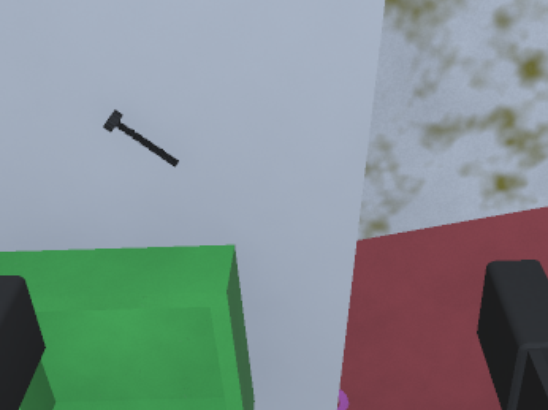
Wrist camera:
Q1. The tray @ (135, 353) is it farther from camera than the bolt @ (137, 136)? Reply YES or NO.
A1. YES.

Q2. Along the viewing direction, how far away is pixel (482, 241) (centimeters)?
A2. 25.6

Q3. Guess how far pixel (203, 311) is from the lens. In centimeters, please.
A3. 27.5

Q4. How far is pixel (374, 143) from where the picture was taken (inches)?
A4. 9.3

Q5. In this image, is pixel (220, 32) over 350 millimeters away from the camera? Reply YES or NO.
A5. NO.

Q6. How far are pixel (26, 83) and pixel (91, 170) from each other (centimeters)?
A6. 3.6

